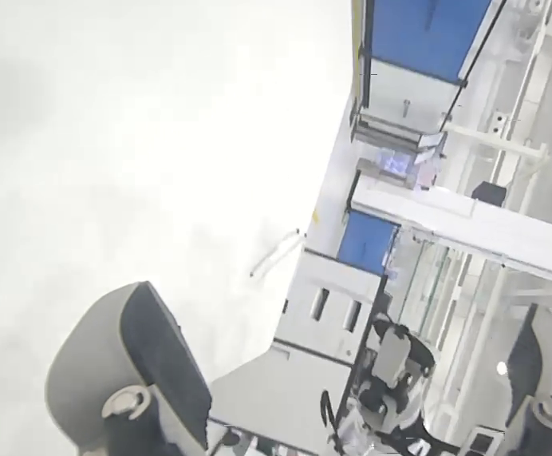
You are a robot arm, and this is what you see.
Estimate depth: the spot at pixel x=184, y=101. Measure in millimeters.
272 mm.
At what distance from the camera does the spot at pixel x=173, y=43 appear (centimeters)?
24.6 cm.
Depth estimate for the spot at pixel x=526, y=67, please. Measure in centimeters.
454.1 cm.
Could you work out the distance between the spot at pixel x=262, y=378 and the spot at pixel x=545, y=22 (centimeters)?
562.2 cm.
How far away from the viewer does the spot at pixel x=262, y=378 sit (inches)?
49.8 in.
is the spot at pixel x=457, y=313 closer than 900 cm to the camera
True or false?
True.
